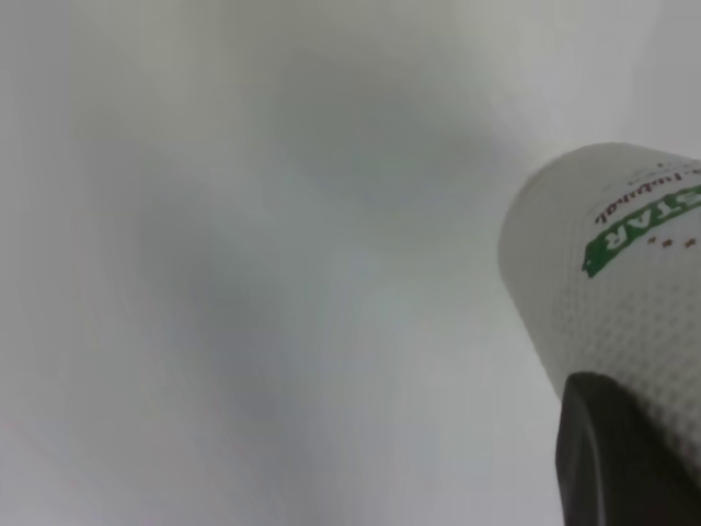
(1) How far is the point at (512, 470) from me, looking through this camera?
[1] 11.5 cm
[2] 66.2 cm
[3] 20.6 cm
[4] 36.9 cm
Solution: 4
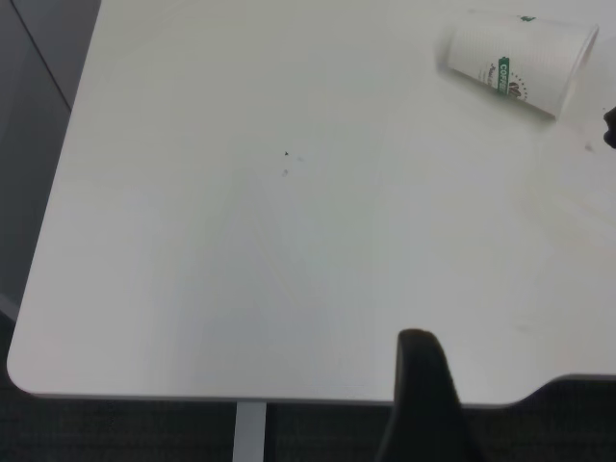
(2) How far is the table leg at (250, 428) from me, looking through this camera?
[1] 12.7 cm
[2] 56.0 cm
[3] 26.7 cm
[4] 117.7 cm
Solution: 4
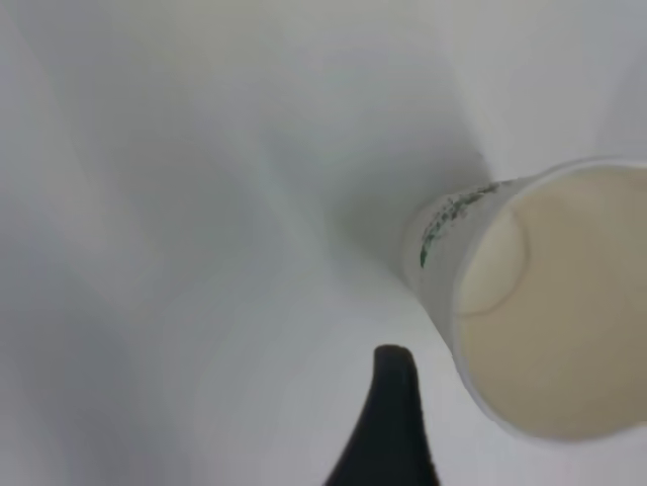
(3) How far is the point at (188, 76) from me, looking through this camera?
[1] 43.8 cm
[2] 27.5 cm
Solution: 2
